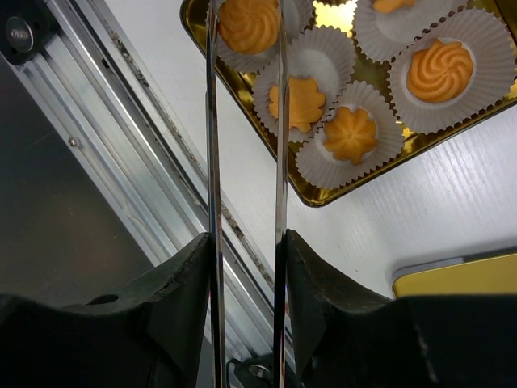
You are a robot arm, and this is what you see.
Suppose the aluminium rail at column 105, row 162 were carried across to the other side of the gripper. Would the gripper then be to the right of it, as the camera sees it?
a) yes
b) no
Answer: b)
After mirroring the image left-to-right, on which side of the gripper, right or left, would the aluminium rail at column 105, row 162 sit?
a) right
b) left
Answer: a)
